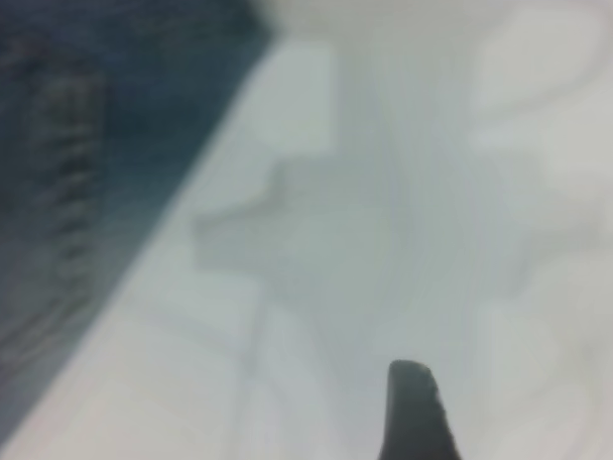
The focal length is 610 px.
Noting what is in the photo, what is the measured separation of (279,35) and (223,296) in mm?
89

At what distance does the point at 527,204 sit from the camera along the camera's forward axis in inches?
8.73

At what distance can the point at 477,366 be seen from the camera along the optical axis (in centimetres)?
23.9

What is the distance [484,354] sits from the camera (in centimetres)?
23.8

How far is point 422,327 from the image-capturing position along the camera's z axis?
231 mm

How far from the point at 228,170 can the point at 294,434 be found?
0.11 meters

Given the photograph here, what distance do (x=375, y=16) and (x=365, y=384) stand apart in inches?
5.22

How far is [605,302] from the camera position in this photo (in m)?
0.24

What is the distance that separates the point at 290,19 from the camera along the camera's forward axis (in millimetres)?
192

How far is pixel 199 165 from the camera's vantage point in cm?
20.1

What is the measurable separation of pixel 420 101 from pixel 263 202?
0.06 m

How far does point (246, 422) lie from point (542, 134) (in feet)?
0.49

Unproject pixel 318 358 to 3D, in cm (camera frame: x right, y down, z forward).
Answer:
(0.4, 4.8, 22.9)

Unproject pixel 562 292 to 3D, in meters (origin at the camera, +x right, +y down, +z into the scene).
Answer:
(0.096, 0.023, 0.233)

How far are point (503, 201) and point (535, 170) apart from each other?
0.01 meters

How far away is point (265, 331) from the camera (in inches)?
8.76

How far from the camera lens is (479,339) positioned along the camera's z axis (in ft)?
0.77

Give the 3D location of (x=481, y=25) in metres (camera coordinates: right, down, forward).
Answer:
(0.056, -0.066, 0.201)
